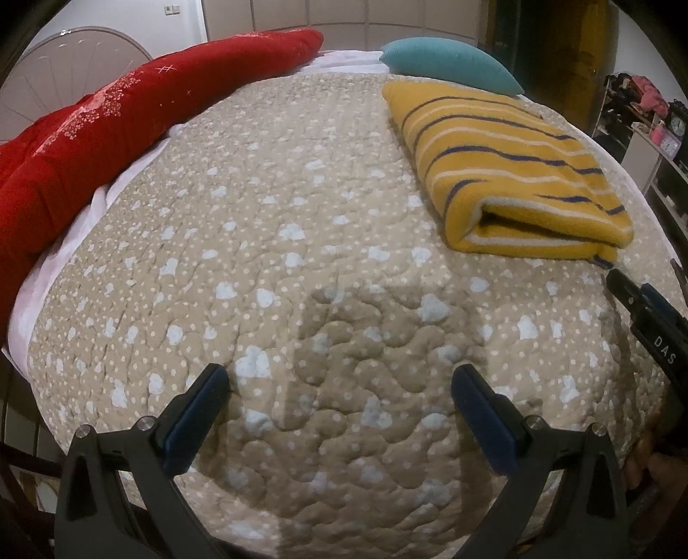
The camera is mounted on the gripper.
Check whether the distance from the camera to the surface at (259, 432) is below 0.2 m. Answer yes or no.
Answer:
Yes
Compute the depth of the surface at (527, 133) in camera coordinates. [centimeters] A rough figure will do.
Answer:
That's 16 cm.
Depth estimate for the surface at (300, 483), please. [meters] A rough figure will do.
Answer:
Depth: 0.09 m.
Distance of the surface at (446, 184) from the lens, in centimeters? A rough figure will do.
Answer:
14 cm.
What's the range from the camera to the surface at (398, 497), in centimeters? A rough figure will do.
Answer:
I'd estimate 9 cm.
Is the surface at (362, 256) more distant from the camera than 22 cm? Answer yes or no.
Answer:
No
